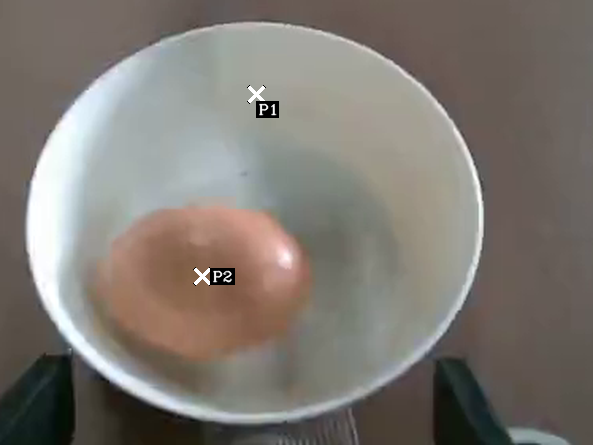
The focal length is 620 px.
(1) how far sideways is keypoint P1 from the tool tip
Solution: Left: 0.3 centimeters.
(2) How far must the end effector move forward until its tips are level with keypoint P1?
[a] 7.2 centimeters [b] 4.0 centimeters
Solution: [b] 4.0 centimeters
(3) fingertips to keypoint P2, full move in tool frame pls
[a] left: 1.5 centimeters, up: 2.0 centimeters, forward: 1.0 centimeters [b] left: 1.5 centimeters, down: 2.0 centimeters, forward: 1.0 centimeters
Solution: [a] left: 1.5 centimeters, up: 2.0 centimeters, forward: 1.0 centimeters
